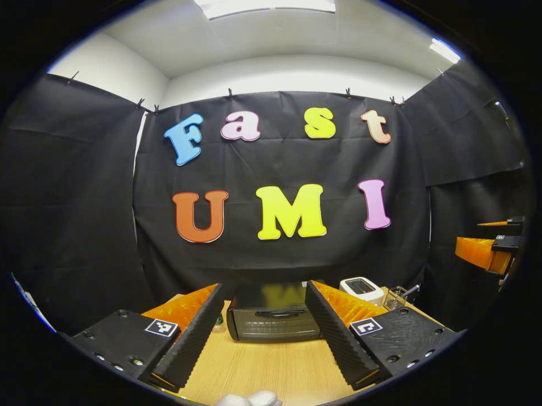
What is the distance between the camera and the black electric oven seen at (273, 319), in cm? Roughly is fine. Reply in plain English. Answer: Around 41 cm.
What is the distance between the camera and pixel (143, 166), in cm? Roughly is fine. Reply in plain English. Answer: Around 86 cm.
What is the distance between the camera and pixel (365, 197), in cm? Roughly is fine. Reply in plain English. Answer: Around 84 cm.
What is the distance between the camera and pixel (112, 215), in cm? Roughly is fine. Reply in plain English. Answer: Around 65 cm.
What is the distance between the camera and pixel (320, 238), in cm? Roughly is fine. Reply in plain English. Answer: Around 85 cm.
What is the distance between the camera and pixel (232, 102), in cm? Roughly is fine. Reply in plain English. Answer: Around 92 cm.
